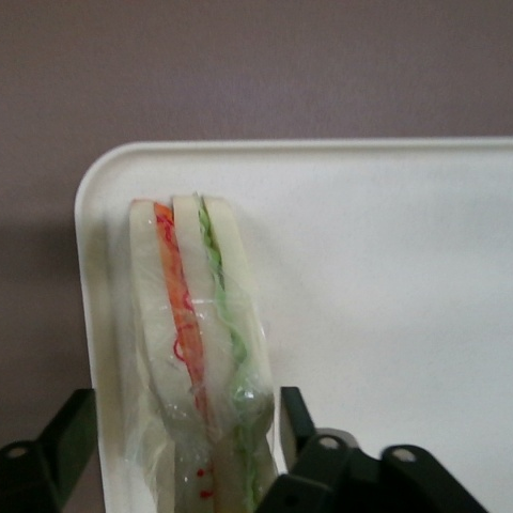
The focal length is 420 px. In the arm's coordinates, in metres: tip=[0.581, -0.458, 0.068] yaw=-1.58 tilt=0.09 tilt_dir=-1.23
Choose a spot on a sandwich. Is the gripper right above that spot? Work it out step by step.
Sandwich: at (201, 352)
Going straight down, the gripper lands at: (214, 394)
Gap right in the picture ≈ -0.005 m
Gap up in the picture ≈ 0.018 m
Picture right, in the arm's axes = (cos(yaw), sin(yaw)) = (cos(-1.58), sin(-1.58)) = (-0.009, -1.000)
Picture up, in the arm's axes = (-sin(yaw), cos(yaw)) = (1.000, -0.009)
Move = gap right · picture right + gap up · picture up = -0.005 · (-0.009, -1.000) + 0.018 · (1.000, -0.009) = (0.018, 0.005) m
Goal = tip + move = (0.581, -0.458) + (0.018, 0.005) = (0.599, -0.453) m
Length of the move = √(0.018² + 0.005²) = 0.019 m
Lined up (within 0.02 m)? 0.019 < 0.02, so yes
